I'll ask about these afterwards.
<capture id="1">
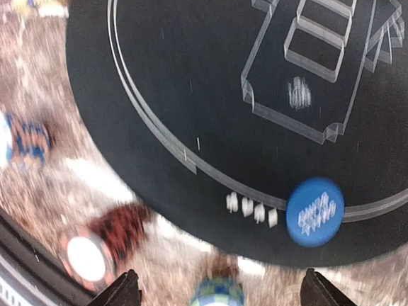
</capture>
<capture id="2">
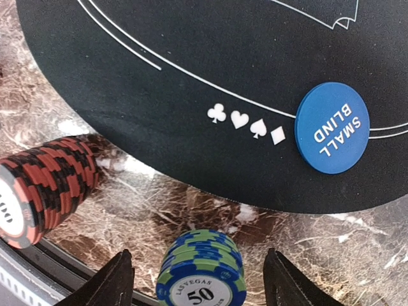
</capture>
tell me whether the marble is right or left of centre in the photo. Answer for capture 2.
right
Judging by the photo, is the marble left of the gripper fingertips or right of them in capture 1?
right
